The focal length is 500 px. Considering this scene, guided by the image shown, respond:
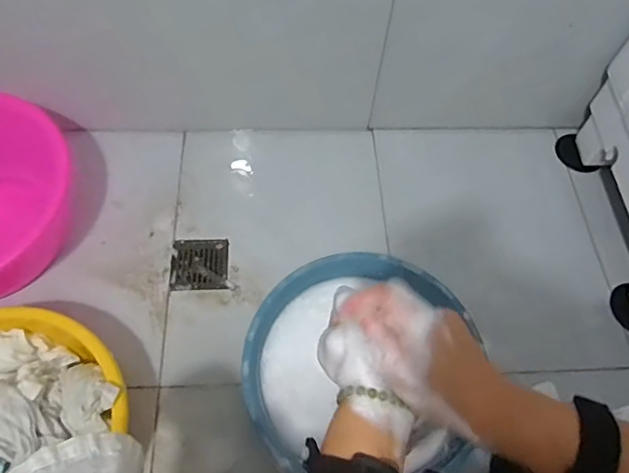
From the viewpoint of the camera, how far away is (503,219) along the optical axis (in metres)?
0.953

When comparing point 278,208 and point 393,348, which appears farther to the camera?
point 278,208

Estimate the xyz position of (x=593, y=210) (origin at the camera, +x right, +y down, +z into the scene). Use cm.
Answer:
(55.6, -5.3, 98.6)

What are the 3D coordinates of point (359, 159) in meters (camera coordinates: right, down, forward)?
(0.093, -0.158, 1.018)

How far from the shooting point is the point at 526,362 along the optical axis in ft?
2.741

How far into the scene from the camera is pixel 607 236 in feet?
3.176

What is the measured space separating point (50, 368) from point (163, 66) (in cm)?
57.6

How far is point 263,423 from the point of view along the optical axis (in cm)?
67.0

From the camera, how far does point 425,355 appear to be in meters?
0.336

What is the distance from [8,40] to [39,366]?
22.41 inches

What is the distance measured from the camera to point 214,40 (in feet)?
3.038

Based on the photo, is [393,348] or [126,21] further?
[126,21]

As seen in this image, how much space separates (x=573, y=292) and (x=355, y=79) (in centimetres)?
56.8

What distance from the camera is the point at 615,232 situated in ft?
3.178

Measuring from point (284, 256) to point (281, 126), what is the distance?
11.78 inches

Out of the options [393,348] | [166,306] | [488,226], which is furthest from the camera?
[488,226]

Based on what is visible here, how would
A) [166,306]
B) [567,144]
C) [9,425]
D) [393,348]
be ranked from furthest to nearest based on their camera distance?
[567,144] > [166,306] > [9,425] > [393,348]

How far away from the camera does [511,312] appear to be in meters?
0.873

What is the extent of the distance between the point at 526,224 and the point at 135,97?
2.648 ft

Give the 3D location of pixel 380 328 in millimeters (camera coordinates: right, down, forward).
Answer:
(48, 68, 364)

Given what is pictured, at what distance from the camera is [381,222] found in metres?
0.963

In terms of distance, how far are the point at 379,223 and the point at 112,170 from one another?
0.541 m

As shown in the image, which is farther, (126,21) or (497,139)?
(497,139)
